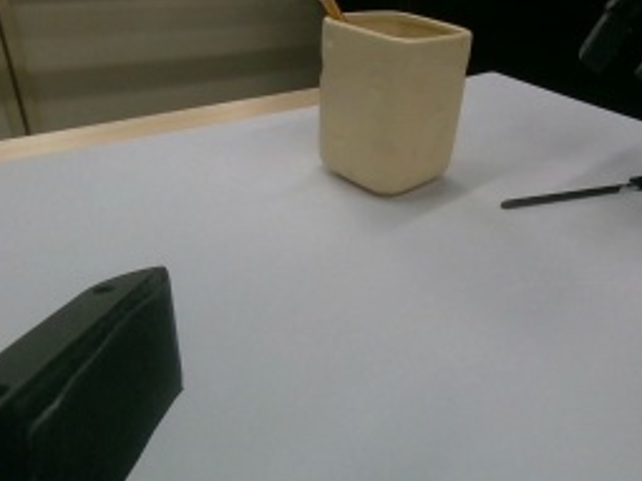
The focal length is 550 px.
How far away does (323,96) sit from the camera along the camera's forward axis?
0.38 metres

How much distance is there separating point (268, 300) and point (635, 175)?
35.2 cm

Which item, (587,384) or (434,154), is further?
(434,154)

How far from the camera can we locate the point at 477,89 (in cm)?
63.2

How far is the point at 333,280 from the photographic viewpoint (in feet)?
0.99

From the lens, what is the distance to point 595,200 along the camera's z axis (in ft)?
1.32

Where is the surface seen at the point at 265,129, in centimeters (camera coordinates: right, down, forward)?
(-4.7, -9.7, 48.5)

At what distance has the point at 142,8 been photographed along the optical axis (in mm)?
1484

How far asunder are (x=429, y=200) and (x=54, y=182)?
255 mm

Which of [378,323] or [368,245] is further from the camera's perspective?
[368,245]

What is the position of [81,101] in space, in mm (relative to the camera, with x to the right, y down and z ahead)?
(-616, -361, 1497)

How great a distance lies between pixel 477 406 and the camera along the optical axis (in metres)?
0.23

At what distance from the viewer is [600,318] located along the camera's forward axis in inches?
11.00

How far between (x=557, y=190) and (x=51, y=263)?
35.1 centimetres

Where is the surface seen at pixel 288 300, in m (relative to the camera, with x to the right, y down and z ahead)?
(-0.016, 0.031, 0.285)

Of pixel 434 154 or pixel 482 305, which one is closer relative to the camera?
pixel 482 305

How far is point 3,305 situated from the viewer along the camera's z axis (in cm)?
27.5

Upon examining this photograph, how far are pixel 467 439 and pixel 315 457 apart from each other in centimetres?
6.1

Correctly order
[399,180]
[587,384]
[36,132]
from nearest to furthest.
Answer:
[587,384], [399,180], [36,132]

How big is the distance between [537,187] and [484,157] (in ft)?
0.21

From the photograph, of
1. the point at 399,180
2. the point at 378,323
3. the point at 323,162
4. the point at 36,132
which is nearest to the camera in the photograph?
the point at 378,323

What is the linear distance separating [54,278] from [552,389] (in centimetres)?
25.3

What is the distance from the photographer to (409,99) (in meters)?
0.34
